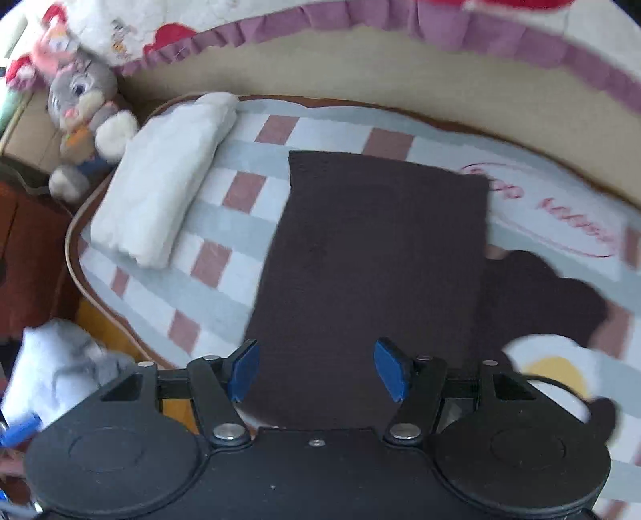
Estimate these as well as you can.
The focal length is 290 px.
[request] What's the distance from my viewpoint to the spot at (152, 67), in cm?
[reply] 46.1 centimetres
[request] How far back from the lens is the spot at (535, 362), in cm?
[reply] 28.1 centimetres
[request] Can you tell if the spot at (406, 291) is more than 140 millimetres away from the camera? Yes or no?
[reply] Yes
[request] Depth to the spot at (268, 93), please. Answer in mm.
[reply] 499 millimetres
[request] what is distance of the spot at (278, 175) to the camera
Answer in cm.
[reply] 45.0 centimetres
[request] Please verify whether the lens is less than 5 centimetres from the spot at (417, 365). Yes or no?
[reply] No
